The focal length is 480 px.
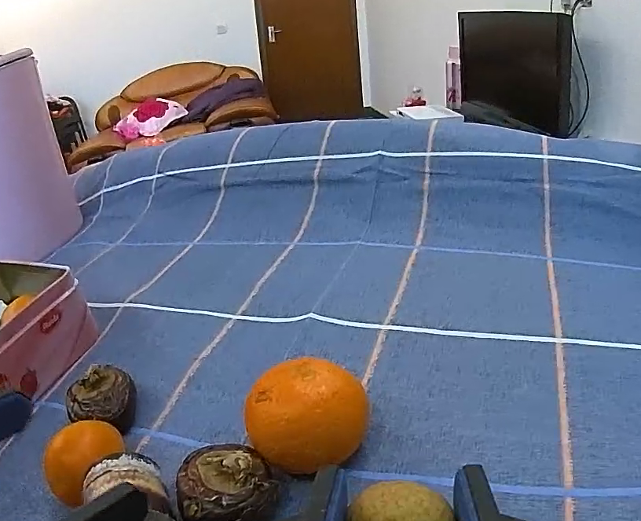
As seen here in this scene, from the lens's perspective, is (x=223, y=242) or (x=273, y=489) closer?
(x=273, y=489)

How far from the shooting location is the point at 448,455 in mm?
165

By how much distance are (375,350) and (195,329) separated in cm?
10.6

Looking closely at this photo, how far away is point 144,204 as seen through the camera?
455 millimetres

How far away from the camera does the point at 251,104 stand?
3.27 metres

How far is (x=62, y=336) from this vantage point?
0.838 feet

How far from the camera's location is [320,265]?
0.31 m

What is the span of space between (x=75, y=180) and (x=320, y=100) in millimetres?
3988

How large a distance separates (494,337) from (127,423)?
0.594 feet

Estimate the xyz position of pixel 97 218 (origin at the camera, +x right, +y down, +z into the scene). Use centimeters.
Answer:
(-24.3, -5.5, 48.6)

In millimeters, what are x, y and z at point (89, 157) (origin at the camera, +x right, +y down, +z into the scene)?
(-1652, -790, 3133)

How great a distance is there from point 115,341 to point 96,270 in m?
0.12

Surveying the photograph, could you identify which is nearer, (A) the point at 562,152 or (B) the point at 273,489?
(B) the point at 273,489

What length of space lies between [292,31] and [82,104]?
1.93m

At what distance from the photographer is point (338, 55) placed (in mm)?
4113

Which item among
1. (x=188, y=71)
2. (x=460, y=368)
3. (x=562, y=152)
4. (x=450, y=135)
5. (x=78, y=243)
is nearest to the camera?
(x=460, y=368)

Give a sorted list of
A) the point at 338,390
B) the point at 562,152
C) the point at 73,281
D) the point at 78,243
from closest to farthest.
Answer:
1. the point at 338,390
2. the point at 73,281
3. the point at 562,152
4. the point at 78,243

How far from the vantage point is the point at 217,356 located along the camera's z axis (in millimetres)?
242

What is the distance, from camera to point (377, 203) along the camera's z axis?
1.167ft

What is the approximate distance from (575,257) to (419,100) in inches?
88.82

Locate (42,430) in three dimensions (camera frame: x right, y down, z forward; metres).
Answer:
(-0.149, 0.079, 0.211)

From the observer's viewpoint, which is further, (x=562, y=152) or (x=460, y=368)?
(x=562, y=152)

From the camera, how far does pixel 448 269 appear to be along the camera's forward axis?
0.29m
